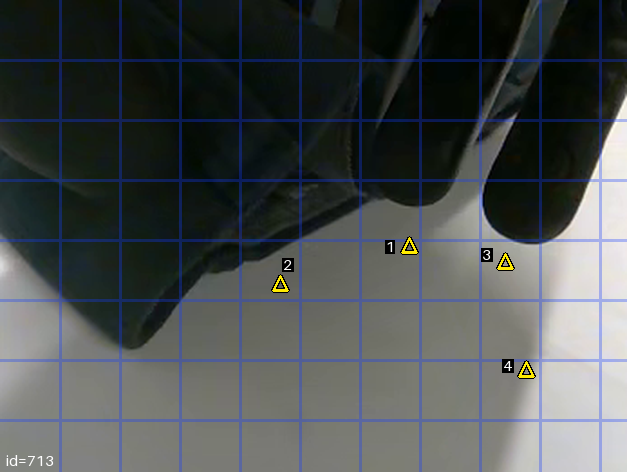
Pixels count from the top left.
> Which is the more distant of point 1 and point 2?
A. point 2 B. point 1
B.
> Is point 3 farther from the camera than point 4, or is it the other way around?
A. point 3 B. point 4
A.
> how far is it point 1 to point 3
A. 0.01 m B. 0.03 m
B.
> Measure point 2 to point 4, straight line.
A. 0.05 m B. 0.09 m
A.
